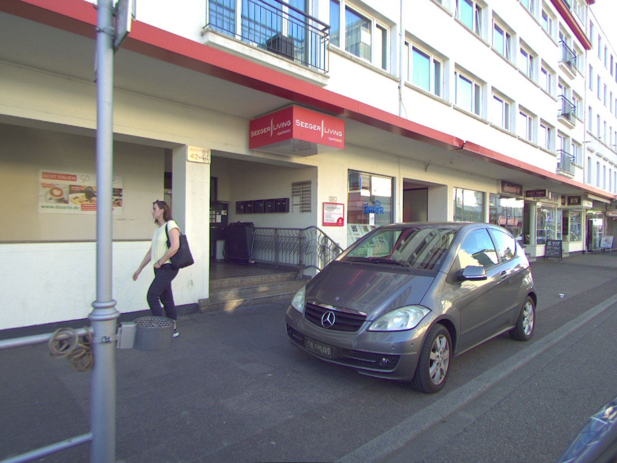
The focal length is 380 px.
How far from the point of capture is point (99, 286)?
5287 mm

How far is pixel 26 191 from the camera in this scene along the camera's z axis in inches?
248

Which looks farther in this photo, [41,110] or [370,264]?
[41,110]

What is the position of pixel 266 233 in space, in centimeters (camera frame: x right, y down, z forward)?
(-103, 5, 928)

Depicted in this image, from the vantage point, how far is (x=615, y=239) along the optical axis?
28.5m

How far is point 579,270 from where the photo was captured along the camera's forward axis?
46.7 feet

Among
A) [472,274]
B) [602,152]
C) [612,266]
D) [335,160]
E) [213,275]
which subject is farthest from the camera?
[602,152]

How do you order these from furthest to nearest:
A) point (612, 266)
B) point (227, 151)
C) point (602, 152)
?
point (602, 152) > point (612, 266) > point (227, 151)

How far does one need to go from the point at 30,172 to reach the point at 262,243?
16.6 ft

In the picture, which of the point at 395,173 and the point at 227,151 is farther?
the point at 395,173

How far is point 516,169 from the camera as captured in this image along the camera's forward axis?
1345cm

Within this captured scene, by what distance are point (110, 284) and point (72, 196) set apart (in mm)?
2387

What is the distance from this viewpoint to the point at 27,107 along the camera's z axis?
4663mm

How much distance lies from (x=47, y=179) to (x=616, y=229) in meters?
38.3

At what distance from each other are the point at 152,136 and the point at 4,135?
2616mm

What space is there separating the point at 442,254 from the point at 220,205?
7.41 meters

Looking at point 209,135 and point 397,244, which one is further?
point 209,135

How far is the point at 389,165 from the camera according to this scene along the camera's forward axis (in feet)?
33.2

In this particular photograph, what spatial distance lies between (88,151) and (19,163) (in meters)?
1.09

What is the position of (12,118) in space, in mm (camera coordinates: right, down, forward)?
(-3806, -1394, 4770)

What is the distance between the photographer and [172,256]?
4.80 metres

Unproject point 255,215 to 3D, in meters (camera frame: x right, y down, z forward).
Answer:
(-1.41, -0.40, 9.99)

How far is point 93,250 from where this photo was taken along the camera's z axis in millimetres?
5231
